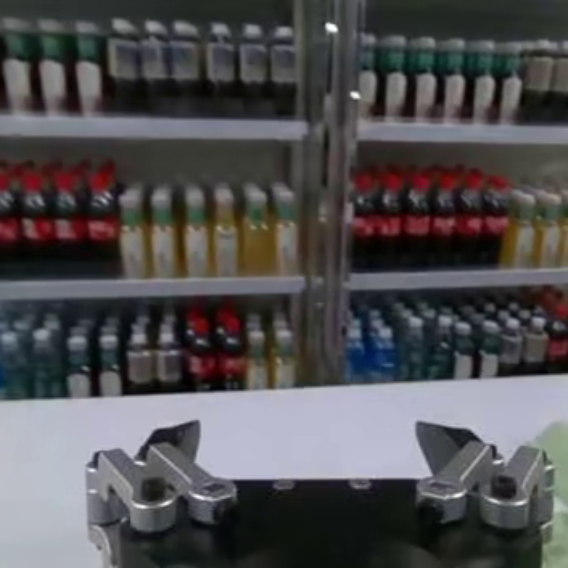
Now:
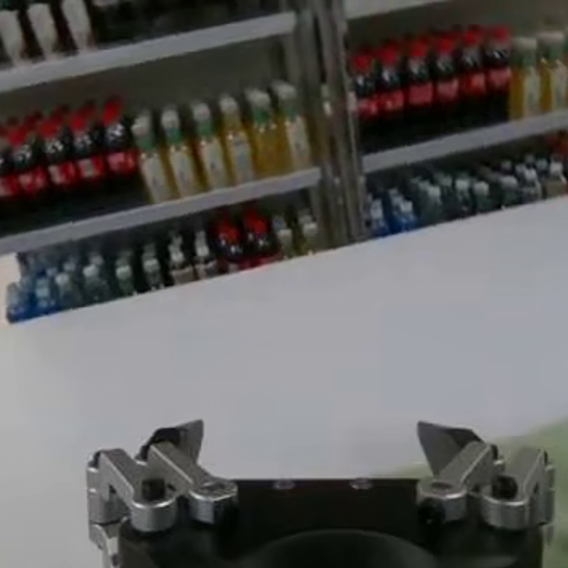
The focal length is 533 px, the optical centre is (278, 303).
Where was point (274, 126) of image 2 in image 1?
[266, 226]
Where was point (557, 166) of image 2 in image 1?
[540, 320]
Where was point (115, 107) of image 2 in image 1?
[108, 174]
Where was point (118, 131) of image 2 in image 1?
[105, 198]
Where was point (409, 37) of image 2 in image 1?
[414, 168]
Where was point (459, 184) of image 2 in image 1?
[441, 319]
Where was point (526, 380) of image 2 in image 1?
out of view
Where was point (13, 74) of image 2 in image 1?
[11, 122]
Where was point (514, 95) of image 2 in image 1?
[506, 244]
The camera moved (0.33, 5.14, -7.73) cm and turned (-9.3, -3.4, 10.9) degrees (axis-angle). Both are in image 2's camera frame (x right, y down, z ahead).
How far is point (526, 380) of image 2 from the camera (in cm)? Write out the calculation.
In image 1: out of view, so can't triangulate
Depth: about 40.0 cm
